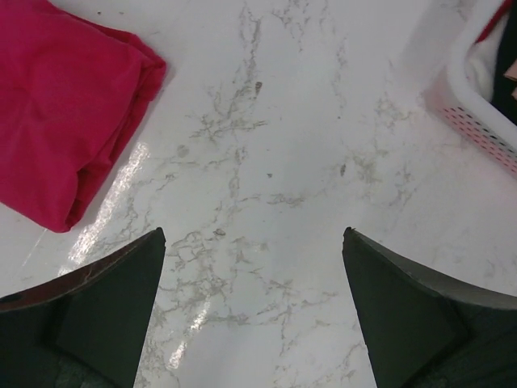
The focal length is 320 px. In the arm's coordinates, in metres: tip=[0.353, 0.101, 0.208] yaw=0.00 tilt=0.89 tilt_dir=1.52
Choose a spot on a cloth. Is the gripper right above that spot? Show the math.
Cloth: at (79, 81)
Where the gripper would land: (241, 219)
Error right in the image ≈ -0.153 m
Error up in the image ≈ 0.132 m
Image right, in the arm's axes = (cos(yaw), sin(yaw)) = (cos(0.00), sin(0.00)) = (1.000, 0.000)
Image up, in the arm's axes = (-sin(yaw), cos(yaw)) = (0.000, 1.000)
Move = error right × image right + error up × image up = -0.153 × (1.000, 0.000) + 0.132 × (0.000, 1.000) = (-0.153, 0.132) m
Target = tip + move = (0.353, 0.101) + (-0.153, 0.132) = (0.200, 0.233) m
Length of the move = √((-0.153)² + 0.132²) = 0.202 m
Lined up (within 0.02 m)? 0.202 ≥ 0.02, so no
